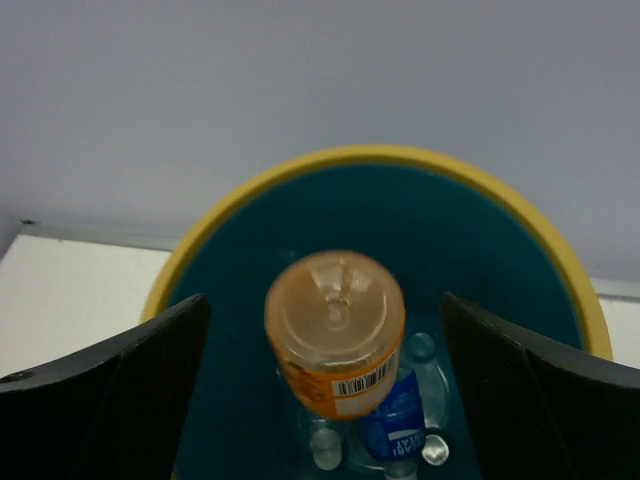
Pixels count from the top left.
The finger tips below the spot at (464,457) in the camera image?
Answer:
no
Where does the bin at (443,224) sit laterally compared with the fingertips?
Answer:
8.3 centimeters right
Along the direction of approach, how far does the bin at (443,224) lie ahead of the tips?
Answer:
10.9 centimeters
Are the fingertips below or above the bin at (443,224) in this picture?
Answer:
below
